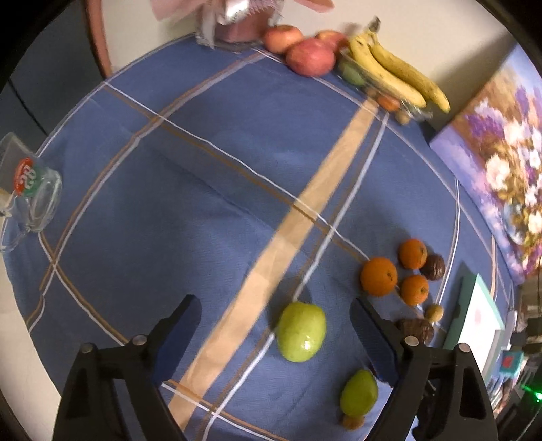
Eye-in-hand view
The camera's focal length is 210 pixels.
> distance from camera to the point at (452, 247)?
I'd estimate 24.0 centimeters.
> distance from camera to the point at (383, 128)?
I'd estimate 26.3 centimeters.
> distance from camera to the point at (279, 324)?
I'd estimate 15.5 centimeters.
